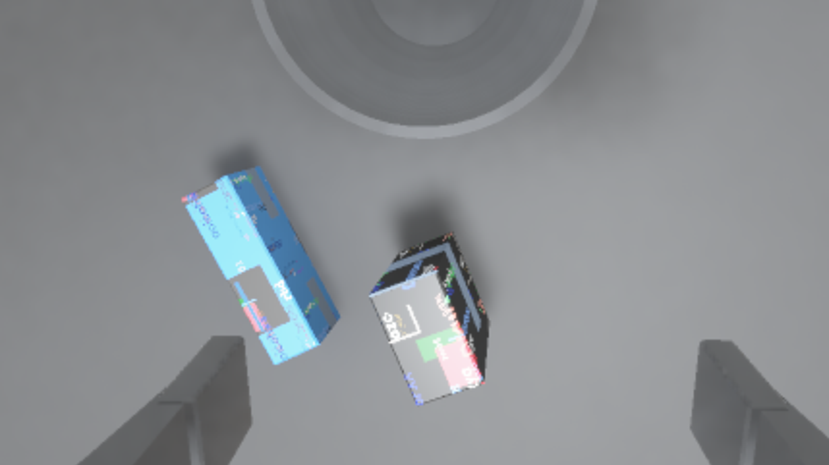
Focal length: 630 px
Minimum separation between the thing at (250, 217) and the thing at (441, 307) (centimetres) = 3.5
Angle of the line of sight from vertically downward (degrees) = 15
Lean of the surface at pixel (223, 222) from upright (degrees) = 90
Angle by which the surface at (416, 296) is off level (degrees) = 0
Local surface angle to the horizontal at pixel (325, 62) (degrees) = 53
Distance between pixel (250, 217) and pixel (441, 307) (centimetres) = 8.4
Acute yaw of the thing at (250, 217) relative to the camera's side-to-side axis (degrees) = 63
